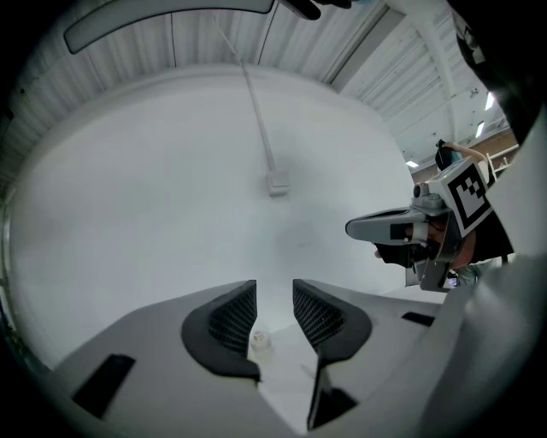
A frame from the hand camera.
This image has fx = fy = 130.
How far into the scene is the small box seen at column 278, row 182, counting from the camera (cm)?
Answer:
47.0cm
For this image, determine the depth of the spot at column 235, row 204. [cm]
Answer:
45.1cm
Now find how far the spot at column 167, row 126 is from the small box seen at column 278, row 182. [cm]
Answer:
58.5cm
Find the depth of the spot at column 199, row 220. [cm]
Answer:
40.4cm
Estimate how far from the lens the spot at column 293, row 100 is. [cm]
Answer:
68.0cm
Measure the straight-line distance from the spot at column 216, row 183 to the spot at column 293, row 100. [cm]
Answer:
78.4cm
What's the camera's distance to the spot at column 199, row 239 (cm)?
Answer:
39.3cm
What's the as-the-crow-flies distance from the spot at column 220, row 186 to the spot at column 235, row 204 (cm)?
Answer:
8.5cm
